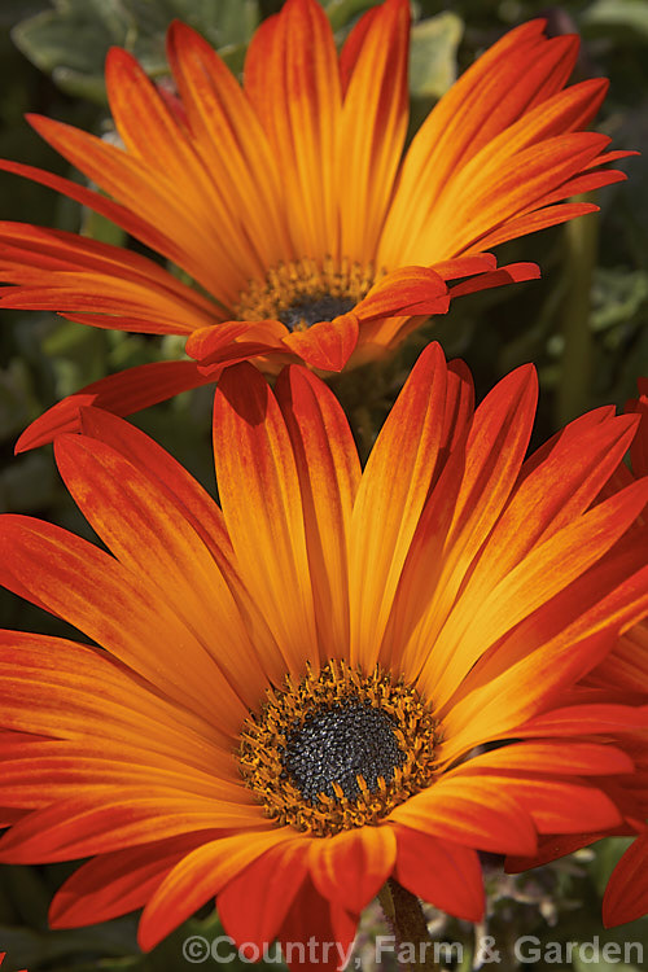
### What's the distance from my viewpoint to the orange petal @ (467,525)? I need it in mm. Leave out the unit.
204

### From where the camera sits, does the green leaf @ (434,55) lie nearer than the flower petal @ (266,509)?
No

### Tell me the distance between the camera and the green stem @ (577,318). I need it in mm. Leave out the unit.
283

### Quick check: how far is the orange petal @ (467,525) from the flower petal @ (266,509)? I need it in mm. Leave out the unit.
24

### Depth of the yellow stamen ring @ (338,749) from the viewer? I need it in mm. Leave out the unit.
221

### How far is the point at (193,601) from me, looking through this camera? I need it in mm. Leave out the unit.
211

